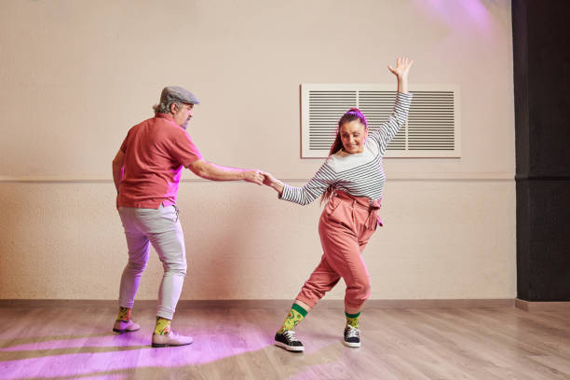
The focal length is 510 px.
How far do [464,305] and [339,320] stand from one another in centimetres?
110

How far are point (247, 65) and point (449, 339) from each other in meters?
2.36

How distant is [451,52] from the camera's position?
3.91 meters

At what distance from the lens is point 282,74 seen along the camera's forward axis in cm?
382

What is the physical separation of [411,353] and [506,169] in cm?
201

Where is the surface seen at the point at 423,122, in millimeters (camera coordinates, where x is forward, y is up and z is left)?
(3859, 515, -1055)

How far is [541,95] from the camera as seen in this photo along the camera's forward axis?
372cm

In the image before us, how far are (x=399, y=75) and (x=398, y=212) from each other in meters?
1.34

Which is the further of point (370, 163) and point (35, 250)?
point (35, 250)

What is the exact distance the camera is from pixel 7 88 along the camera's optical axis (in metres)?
3.73

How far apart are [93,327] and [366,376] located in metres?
1.79

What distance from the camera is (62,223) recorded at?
3.72 metres

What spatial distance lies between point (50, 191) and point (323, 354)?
2.41 m

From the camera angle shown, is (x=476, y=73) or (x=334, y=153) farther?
(x=476, y=73)

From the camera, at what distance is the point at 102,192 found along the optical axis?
374 centimetres

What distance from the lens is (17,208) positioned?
12.2ft

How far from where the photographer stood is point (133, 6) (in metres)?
3.78

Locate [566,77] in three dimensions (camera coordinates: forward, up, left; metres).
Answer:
(3.72, 0.83, -2.07)

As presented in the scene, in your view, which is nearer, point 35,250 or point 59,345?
point 59,345

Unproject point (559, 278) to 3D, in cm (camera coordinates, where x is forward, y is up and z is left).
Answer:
(370, -65, -200)

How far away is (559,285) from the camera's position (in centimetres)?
369
